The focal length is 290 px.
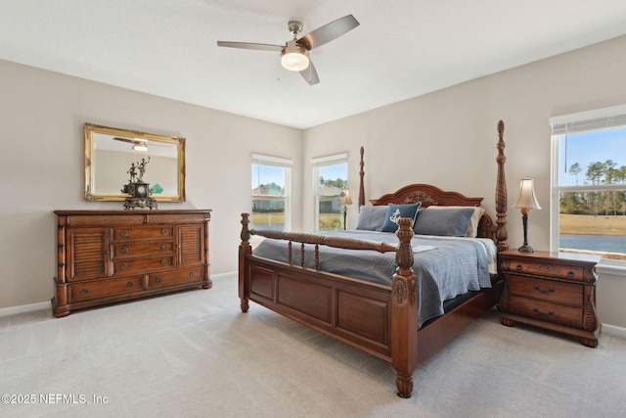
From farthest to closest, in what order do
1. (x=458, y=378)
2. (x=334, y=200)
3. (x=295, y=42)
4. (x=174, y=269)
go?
(x=334, y=200) → (x=174, y=269) → (x=295, y=42) → (x=458, y=378)

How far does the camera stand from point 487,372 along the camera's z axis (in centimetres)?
205

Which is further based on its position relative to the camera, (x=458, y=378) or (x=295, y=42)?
(x=295, y=42)

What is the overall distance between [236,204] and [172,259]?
1.46m

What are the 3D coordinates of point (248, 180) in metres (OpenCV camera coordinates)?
(-1.12, -0.50, 5.16)

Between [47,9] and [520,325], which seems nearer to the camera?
[47,9]

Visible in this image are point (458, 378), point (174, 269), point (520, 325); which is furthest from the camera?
point (174, 269)

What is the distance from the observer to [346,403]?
1.73m

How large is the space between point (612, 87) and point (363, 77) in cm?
237

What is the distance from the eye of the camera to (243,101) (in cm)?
435

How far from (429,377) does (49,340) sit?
3.13 m

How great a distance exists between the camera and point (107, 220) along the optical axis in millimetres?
3363

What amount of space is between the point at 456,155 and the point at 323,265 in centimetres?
252

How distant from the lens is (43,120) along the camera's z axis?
11.0 feet

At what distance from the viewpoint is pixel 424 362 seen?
7.22ft

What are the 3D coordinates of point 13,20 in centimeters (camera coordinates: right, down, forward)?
(-250, -158, 246)

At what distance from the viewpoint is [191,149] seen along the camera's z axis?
4.48m

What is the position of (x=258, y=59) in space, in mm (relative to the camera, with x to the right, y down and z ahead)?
(-572, -1578, 3104)

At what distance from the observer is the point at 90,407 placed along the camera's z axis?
5.57 ft

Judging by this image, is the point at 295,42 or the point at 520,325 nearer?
the point at 295,42

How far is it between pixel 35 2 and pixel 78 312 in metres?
2.91

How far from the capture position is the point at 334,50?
293 cm

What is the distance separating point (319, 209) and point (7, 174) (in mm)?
4285
